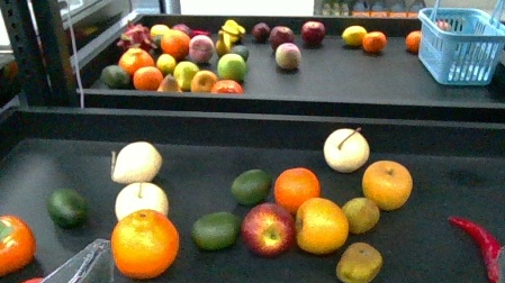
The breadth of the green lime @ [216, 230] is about 7.4 cm.
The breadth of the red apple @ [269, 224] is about 8.4 cm.
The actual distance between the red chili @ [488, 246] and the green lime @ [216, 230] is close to 42.5 cm.
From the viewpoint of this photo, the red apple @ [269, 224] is 68.7 cm away.
